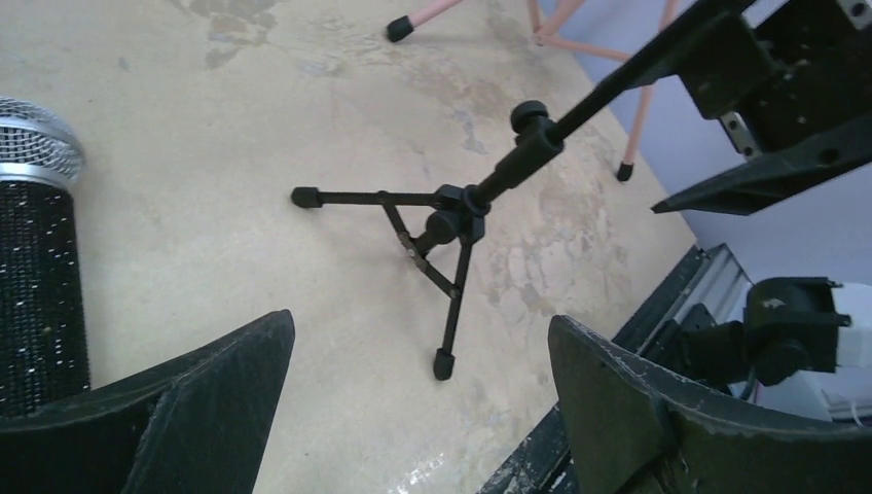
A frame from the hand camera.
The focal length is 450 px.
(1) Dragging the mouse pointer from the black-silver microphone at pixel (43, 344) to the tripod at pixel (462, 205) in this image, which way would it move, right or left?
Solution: Right
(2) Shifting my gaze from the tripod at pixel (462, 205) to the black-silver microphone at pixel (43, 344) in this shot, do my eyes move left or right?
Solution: Left
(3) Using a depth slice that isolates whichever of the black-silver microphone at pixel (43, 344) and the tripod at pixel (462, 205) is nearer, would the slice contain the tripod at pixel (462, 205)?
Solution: No
